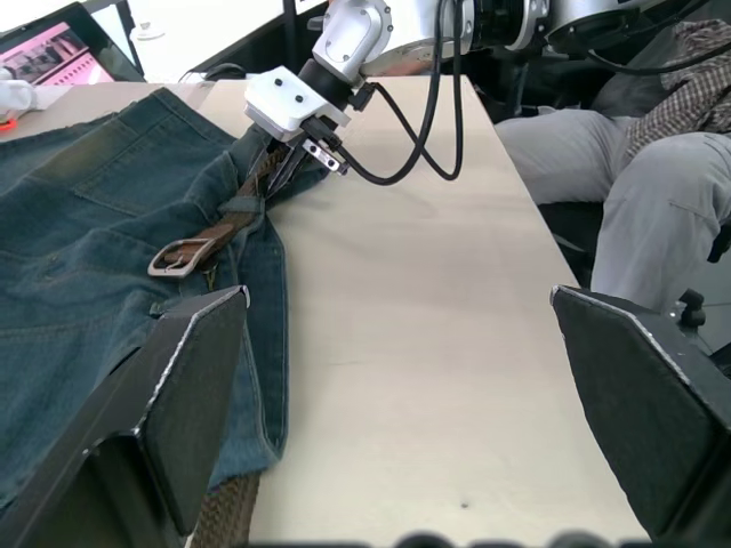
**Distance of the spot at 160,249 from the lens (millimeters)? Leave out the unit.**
352

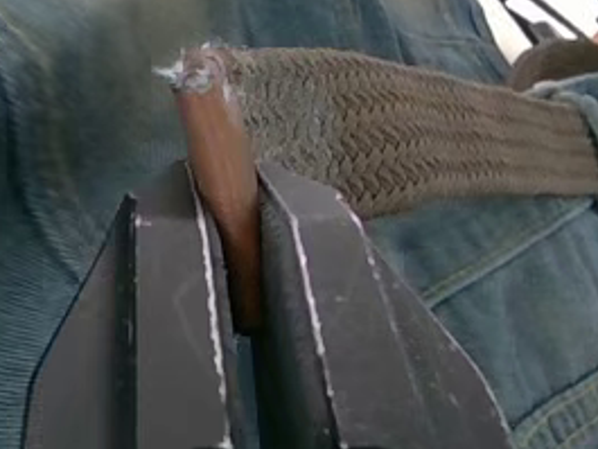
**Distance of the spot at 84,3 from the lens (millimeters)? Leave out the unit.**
182

